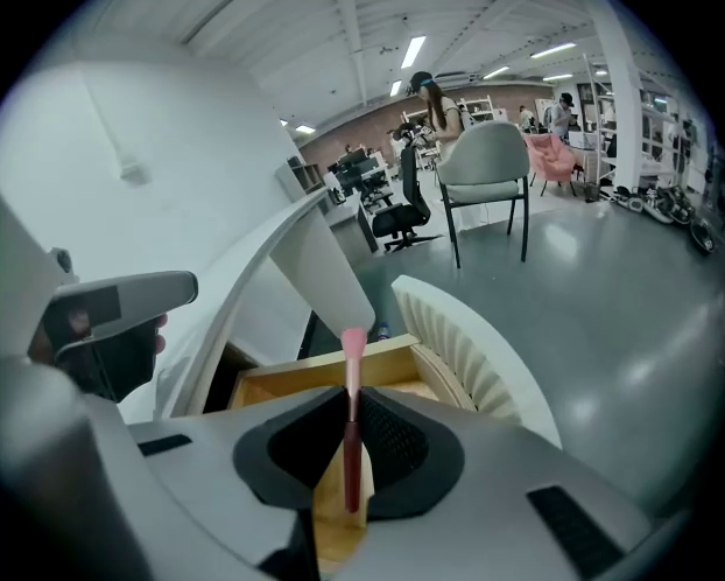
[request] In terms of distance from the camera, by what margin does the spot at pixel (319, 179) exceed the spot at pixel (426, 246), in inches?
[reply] 12.2
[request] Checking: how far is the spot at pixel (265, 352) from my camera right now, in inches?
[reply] 32.2
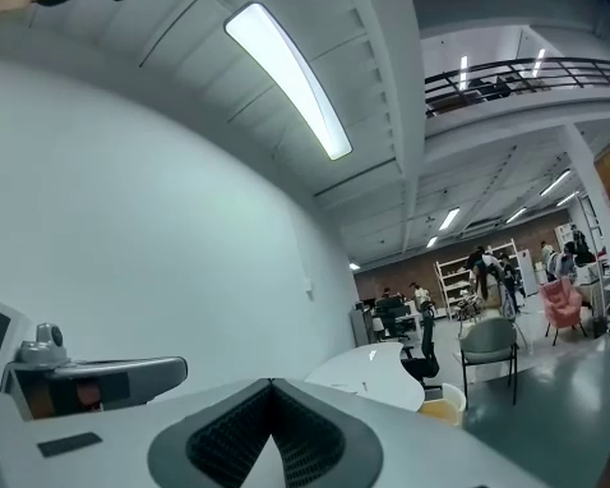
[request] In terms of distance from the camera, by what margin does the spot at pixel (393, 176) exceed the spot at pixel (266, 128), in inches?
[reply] 32.6
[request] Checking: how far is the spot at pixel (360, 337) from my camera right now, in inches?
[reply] 83.4
